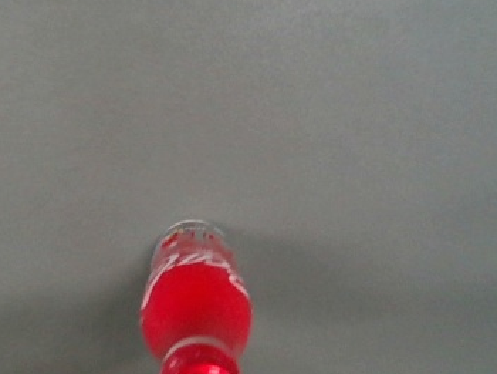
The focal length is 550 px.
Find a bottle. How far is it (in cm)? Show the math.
Location: (195, 307)
Opposite edges: (142, 328), (249, 328)
Span in the image = 249 - 142 = 107 px
Real span ≈ 4.9 cm
Distance = focal length × real span / span in the image = 550 × 4.9 / 107 = 25.2 cm
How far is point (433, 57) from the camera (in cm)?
33.5
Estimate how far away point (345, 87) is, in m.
0.34
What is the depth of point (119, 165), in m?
0.34
